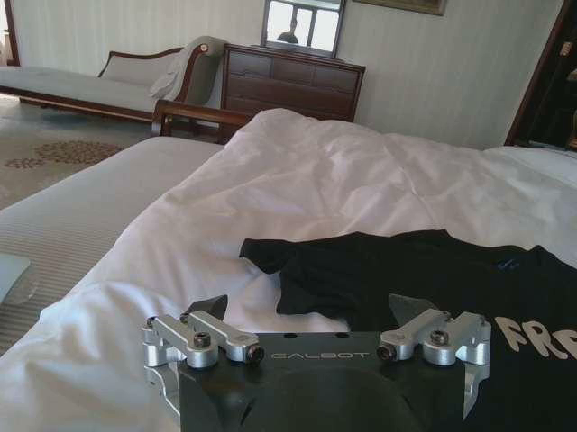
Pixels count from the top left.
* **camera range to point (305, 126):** 136 cm.
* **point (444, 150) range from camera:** 135 cm.
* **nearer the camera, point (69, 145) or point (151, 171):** Point (151, 171).
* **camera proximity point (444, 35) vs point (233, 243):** Point (233, 243).
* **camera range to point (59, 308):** 32 cm.
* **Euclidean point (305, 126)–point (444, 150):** 54 cm.
